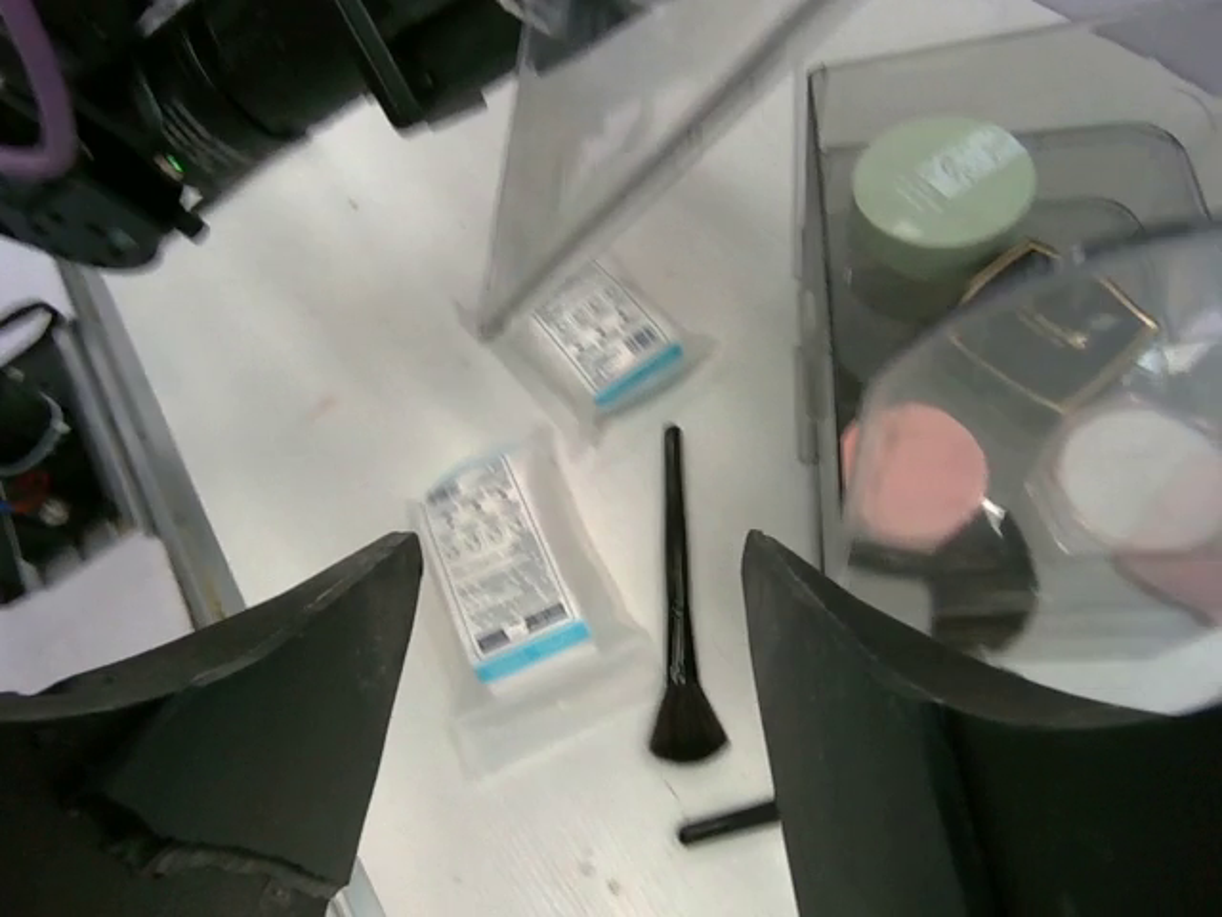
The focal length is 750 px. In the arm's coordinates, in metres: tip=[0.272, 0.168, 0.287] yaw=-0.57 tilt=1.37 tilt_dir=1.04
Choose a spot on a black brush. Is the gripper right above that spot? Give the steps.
Black brush: pixel (690, 734)
Where the gripper would land: (693, 739)
Offset right in the picture ≈ -0.001 m
Offset up in the picture ≈ 0.002 m
Picture right, in the arm's axes = (cos(yaw), sin(yaw)) = (cos(-0.57), sin(-0.57)) = (0.842, -0.540)
Picture up, in the arm's axes = (-sin(yaw), cos(yaw)) = (0.540, 0.842)
Move = offset right × picture right + offset up × picture up = -0.001 × (0.842, -0.540) + 0.002 × (0.540, 0.842) = (0.000, 0.002) m
New position = tip + move = (0.272, 0.168) + (0.000, 0.002) = (0.272, 0.170) m
Distance to move = √(0.000² + 0.002²) = 0.002 m
Lined up (within 0.02 m)? 0.002 < 0.02, so yes
